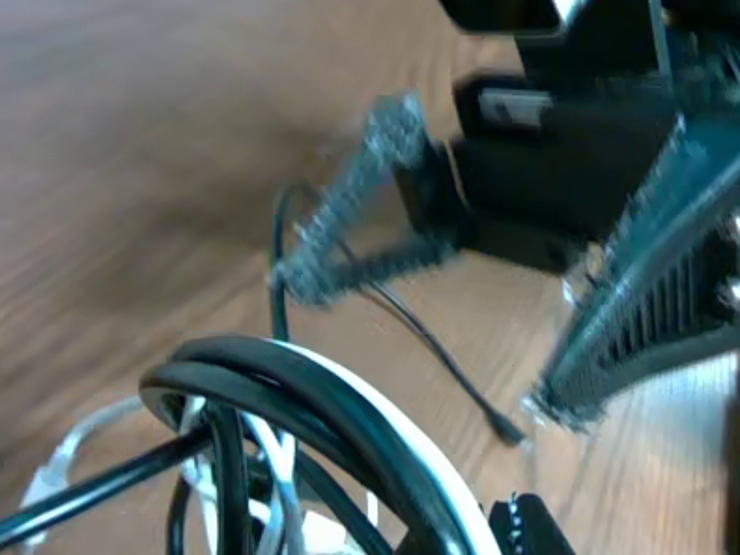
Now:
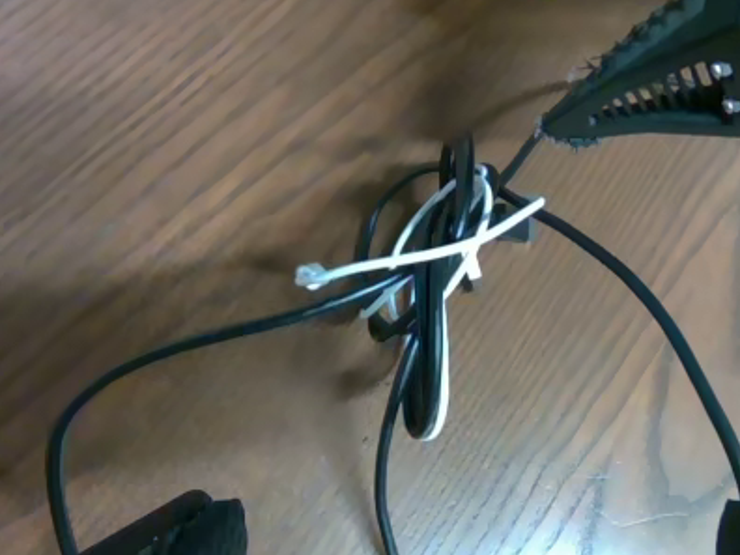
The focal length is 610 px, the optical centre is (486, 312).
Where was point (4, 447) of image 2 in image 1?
out of view
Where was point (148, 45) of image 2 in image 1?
out of view
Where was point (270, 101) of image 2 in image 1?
[100, 335]
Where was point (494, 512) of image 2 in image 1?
out of view
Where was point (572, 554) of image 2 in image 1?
out of view
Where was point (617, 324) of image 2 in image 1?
hidden
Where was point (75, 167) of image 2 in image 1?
out of view
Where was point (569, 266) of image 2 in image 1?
hidden
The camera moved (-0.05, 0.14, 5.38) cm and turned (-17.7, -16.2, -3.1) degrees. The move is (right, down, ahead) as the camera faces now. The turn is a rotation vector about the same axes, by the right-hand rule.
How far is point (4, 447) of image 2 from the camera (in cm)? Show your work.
Match in image 1: out of view, so can't triangulate
Depth ≈ 22.7 cm
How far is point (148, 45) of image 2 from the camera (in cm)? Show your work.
Match in image 1: out of view, so can't triangulate
Depth ≈ 28.2 cm
